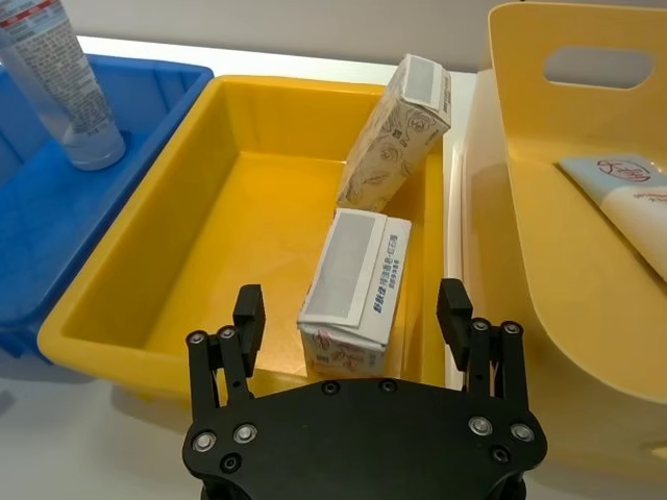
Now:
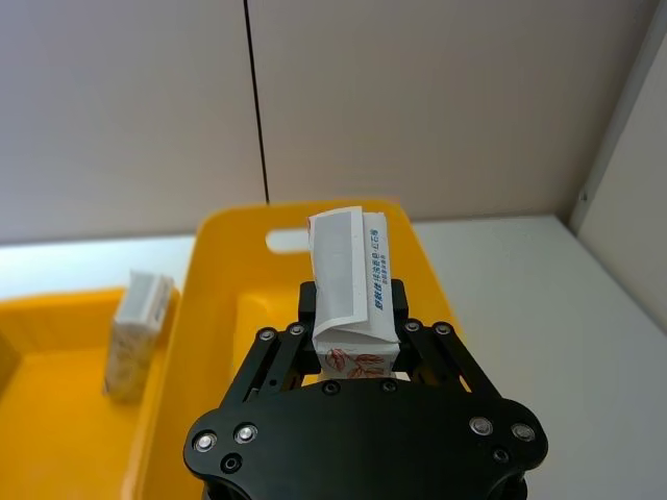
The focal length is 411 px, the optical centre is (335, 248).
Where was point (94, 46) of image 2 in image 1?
out of view
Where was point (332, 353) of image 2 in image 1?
moved
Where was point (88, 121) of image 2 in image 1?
out of view
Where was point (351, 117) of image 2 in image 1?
out of view
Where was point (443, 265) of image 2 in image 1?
out of view
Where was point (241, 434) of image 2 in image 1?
on the gripper
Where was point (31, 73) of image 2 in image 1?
out of view
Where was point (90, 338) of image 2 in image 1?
[317, 141]
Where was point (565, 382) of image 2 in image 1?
out of view
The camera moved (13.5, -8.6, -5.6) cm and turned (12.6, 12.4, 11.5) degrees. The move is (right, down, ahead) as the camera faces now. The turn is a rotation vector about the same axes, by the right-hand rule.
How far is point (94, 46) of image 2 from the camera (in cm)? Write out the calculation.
Same point in image 1: out of view, so can't triangulate
Depth by eye ≈ 37.2 cm
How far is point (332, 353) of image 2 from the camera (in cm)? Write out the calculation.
Same point in image 1: it moved, so can't triangulate
Depth by eye ≈ 14.5 cm
